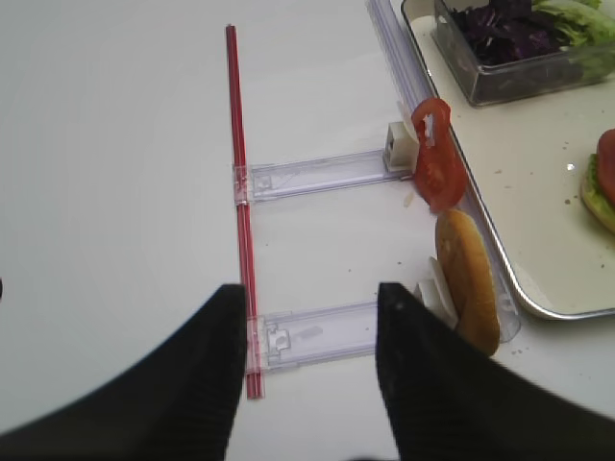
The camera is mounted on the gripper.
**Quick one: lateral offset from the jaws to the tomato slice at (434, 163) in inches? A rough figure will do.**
right 4

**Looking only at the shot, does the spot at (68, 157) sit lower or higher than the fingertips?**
higher

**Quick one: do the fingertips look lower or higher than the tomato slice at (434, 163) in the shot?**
lower

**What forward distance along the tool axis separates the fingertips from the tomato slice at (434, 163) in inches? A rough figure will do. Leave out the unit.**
10

